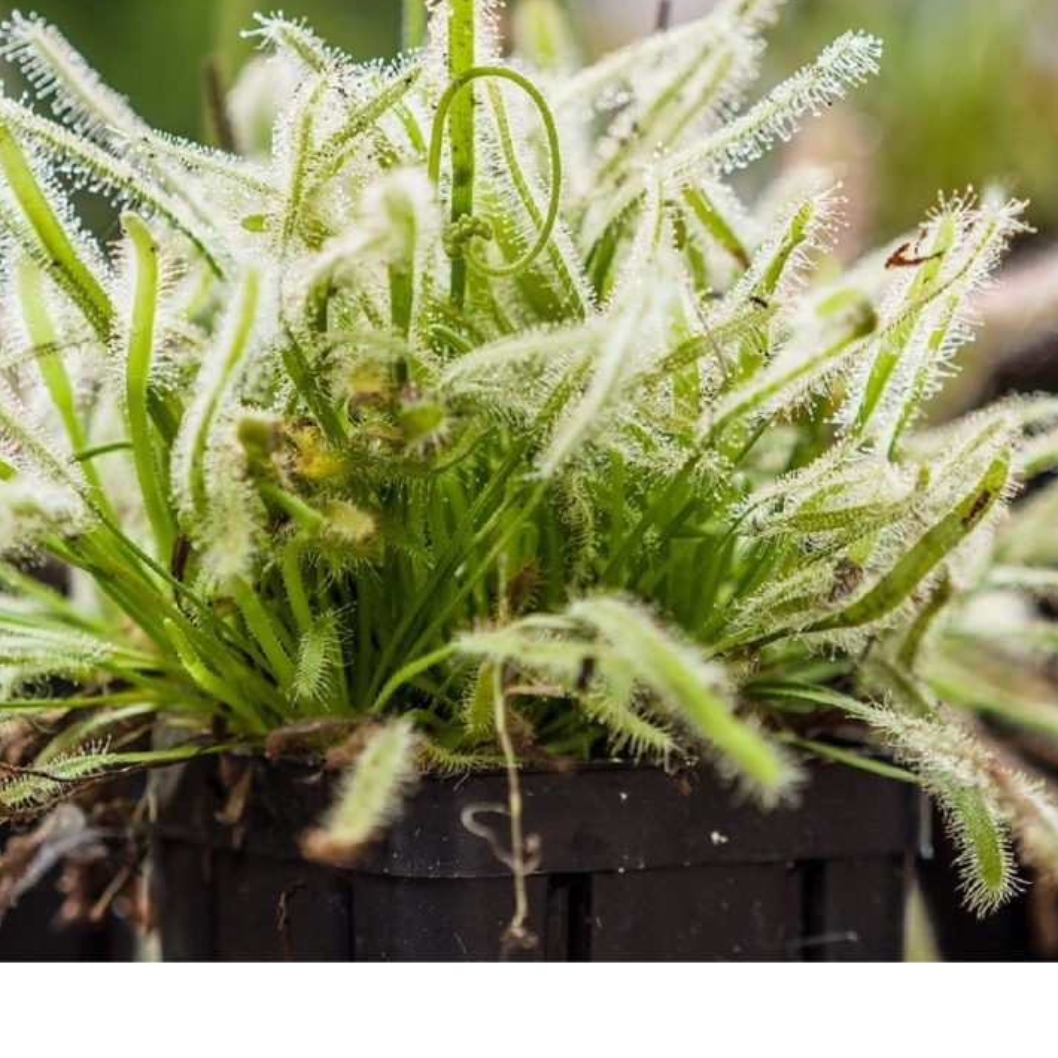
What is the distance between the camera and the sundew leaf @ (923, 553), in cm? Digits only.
23.8
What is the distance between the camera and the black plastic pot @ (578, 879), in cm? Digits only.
25.1
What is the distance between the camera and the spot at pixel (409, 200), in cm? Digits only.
22.3
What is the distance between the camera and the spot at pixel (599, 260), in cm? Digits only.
26.6
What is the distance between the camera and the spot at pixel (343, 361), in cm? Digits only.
24.1
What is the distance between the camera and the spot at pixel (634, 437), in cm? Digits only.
24.7
